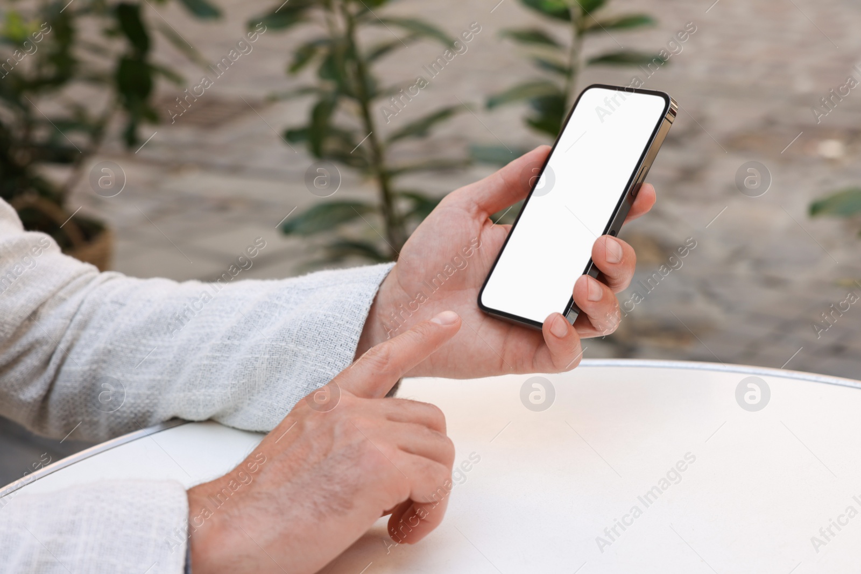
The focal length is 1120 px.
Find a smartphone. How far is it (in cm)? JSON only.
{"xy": [576, 202], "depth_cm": 58.0}
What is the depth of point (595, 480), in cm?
51.6
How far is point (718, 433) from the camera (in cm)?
54.2
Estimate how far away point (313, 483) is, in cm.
47.3
